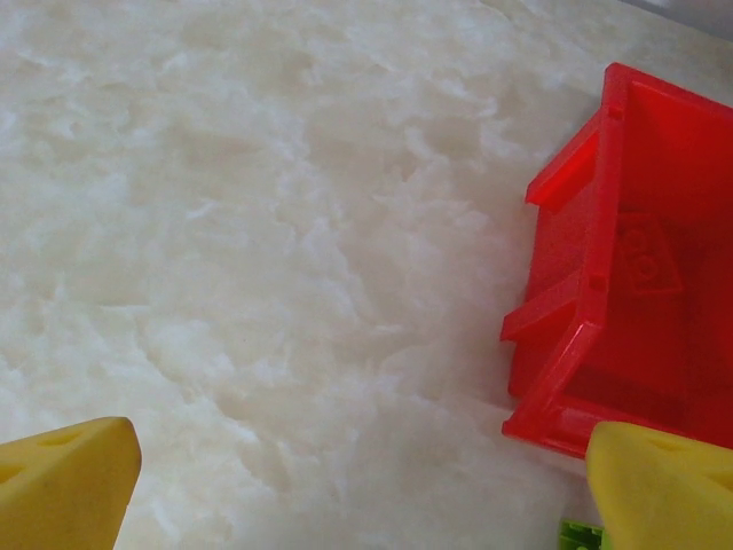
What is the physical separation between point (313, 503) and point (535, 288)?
0.154 m

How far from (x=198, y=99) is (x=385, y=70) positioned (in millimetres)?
122

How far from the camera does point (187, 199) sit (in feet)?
0.795

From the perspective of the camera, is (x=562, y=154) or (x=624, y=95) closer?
(x=624, y=95)

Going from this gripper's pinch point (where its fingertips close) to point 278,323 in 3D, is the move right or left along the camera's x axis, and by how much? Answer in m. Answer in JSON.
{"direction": "left", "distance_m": 0.041}

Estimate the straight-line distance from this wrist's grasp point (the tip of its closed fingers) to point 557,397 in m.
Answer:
0.119

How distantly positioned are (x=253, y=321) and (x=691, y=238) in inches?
10.40

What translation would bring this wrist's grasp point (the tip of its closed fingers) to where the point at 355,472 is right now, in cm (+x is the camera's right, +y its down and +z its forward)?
(-0.2, 5.5, 11.2)

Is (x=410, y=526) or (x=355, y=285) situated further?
(x=355, y=285)

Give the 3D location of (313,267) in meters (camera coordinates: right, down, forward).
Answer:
(-0.024, -0.006, 0.240)

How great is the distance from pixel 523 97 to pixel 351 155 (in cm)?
13.7

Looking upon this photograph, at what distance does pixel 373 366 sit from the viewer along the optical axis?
226mm

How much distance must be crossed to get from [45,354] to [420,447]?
179mm

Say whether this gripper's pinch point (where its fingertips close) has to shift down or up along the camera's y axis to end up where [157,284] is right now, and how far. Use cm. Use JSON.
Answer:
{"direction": "up", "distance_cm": 3.1}

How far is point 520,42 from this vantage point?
1.089 feet

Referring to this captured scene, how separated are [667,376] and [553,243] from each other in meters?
0.099

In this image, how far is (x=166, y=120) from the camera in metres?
0.258

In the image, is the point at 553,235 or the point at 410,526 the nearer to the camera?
the point at 410,526

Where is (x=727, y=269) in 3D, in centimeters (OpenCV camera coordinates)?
(20.0, -0.5, 24.2)

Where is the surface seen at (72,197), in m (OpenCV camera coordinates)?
(-0.149, -0.042, 0.232)

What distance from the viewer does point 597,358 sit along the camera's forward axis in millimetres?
243

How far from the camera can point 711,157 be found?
0.236 metres

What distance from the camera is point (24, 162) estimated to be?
23.5 cm

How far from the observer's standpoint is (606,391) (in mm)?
237

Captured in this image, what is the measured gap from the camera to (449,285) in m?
0.249
